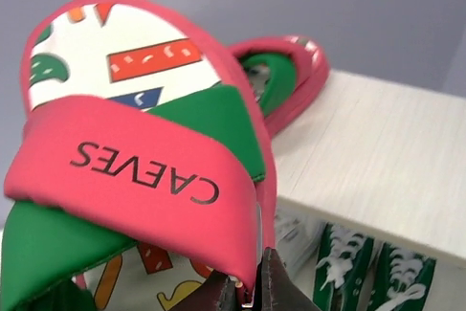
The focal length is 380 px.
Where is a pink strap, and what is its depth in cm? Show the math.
Position in the image: (121, 167)
Opposite edges: (27, 135), (256, 222)
Apparent size = √((256 - 27)² + (222 - 135)²) = 245 px
True size ≈ 7.8 cm
Distance from the camera = focal length · true size / apparent size = 380 · 7.8 / 245 = 12.1 cm
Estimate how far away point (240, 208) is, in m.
0.121
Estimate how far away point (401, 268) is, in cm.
52.8
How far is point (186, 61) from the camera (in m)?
0.152
